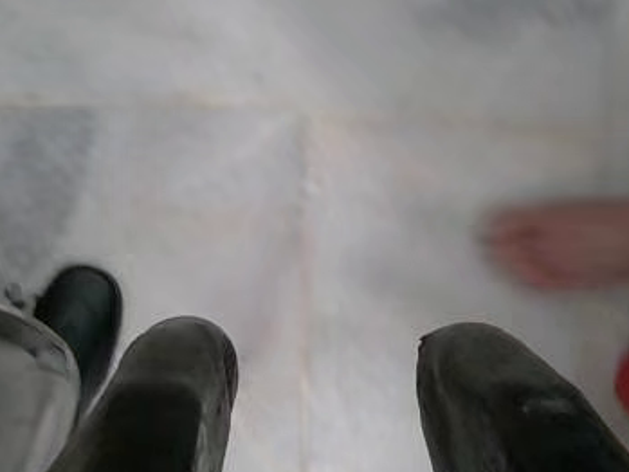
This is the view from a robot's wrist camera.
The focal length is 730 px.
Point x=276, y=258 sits 62 cm from the camera.
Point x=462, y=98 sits 65 cm from the camera.
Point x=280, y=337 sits 62 cm from the camera.
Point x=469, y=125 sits 65 cm from the camera.
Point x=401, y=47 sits 64 cm from the camera.
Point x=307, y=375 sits 63 cm from the camera.
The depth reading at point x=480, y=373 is 8 cm.
